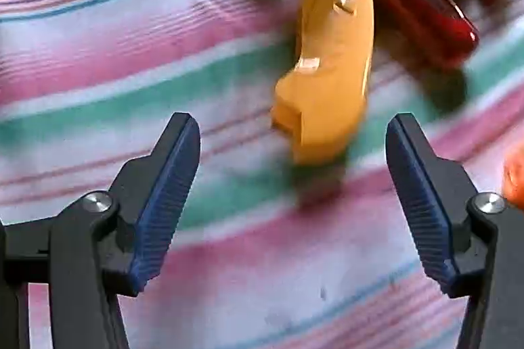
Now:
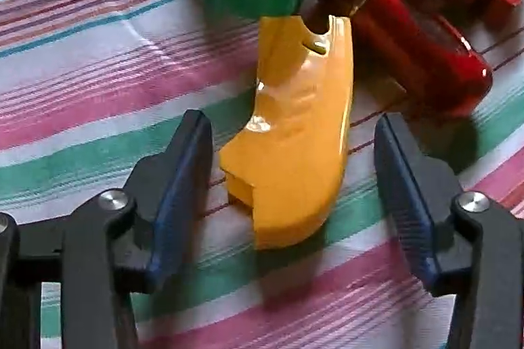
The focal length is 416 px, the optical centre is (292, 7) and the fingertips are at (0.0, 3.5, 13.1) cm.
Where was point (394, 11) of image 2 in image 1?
out of view
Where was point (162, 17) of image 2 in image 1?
out of view
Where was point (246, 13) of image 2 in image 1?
out of view
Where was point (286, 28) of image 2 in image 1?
out of view
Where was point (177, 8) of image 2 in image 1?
out of view
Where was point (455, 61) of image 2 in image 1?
[452, 27]
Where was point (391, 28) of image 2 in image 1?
out of view
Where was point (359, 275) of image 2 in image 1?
[376, 186]
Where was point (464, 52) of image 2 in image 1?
[459, 20]
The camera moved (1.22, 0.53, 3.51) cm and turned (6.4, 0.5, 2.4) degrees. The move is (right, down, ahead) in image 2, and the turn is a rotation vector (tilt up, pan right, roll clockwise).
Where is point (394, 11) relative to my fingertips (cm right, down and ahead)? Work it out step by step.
Match in image 1: out of view, so can't triangulate
Estimated depth ≈ 12.5 cm
Right of the camera = (x - centre x) · depth / focal length = (394 - 292) · 12.5 / 416 = 3.1 cm
Down from the camera = (y - centre y) · depth / focal length = (11 - 7) · 12.5 / 416 = 0.1 cm
From the fingertips = (right, down, depth) - fingertips = (3.1, 0.1, 12.5) - (0.0, 3.5, 13.1) = (3.1, -3.4, -0.6) cm
If I closed now, would that point be between the fingertips? no
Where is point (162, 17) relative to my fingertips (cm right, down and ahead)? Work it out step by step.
Match in image 1: out of view, so can't triangulate
Estimated depth ≈ 14.8 cm
Right of the camera ≈ -4.8 cm
Down from the camera ≈ 0.4 cm
From the fingertips = (right, down, depth) - fingertips = (-4.8, 0.4, 14.8) - (0.0, 3.5, 13.1) = (-4.8, -3.1, 1.7) cm
If I closed now, would that point be between the fingertips? no
